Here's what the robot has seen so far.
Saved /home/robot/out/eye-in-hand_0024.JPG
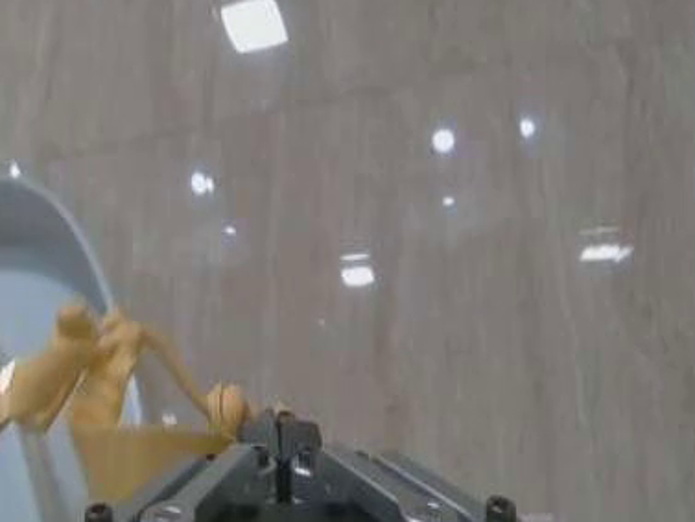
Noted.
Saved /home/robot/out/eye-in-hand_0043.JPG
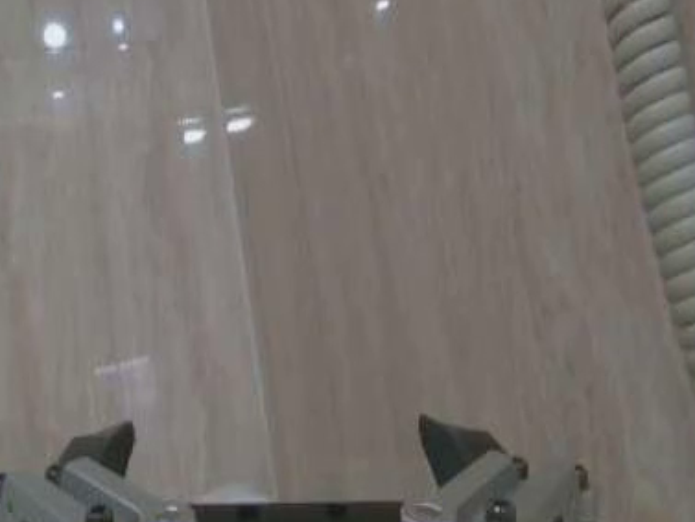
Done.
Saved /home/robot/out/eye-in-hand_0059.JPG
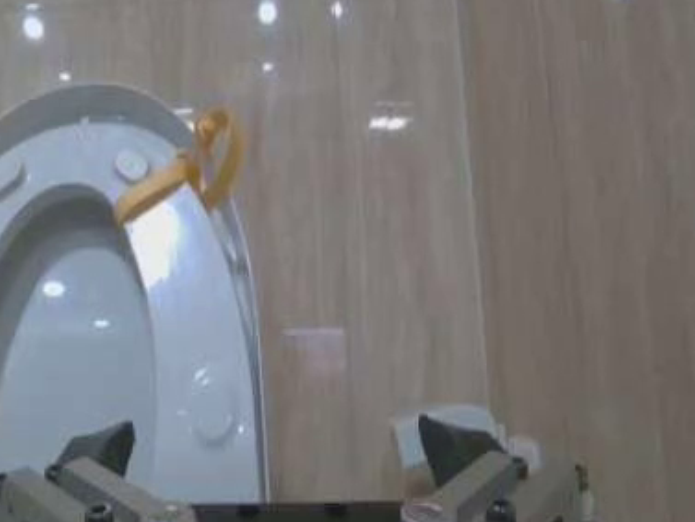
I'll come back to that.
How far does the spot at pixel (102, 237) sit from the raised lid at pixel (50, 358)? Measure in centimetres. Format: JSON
{"result_cm": 10.2}
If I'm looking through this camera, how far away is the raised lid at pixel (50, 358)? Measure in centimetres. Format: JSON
{"result_cm": 53.6}
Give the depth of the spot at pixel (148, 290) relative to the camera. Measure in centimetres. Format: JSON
{"result_cm": 50.7}
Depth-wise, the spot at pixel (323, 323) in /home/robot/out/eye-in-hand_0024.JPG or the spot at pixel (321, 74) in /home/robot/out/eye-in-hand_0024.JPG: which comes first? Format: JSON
{"result": "spot at pixel (323, 323) in /home/robot/out/eye-in-hand_0024.JPG"}
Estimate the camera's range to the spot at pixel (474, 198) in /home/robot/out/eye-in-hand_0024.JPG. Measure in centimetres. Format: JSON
{"result_cm": 54.6}
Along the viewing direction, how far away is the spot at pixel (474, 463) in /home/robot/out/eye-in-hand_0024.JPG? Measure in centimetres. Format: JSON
{"result_cm": 47.7}
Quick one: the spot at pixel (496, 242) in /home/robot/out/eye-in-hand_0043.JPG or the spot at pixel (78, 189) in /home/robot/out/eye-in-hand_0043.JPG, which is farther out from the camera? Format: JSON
{"result": "spot at pixel (78, 189) in /home/robot/out/eye-in-hand_0043.JPG"}
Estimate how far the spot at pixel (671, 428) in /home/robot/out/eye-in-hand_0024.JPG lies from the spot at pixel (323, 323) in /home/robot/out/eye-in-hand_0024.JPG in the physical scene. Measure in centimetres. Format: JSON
{"result_cm": 26.6}
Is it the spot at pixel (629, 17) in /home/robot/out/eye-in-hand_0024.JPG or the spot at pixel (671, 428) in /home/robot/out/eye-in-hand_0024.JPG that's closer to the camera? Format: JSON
{"result": "spot at pixel (671, 428) in /home/robot/out/eye-in-hand_0024.JPG"}
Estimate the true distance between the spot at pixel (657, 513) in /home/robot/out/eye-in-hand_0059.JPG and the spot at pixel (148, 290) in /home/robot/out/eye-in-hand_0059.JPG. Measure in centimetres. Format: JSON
{"result_cm": 43.6}
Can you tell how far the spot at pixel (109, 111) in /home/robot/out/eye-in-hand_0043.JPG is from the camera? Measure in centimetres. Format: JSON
{"result_cm": 78.4}
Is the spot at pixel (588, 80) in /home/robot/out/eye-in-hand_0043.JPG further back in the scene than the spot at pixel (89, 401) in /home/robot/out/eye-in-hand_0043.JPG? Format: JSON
{"result": false}
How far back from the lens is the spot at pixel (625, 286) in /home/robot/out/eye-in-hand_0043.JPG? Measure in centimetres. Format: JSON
{"result_cm": 27.0}
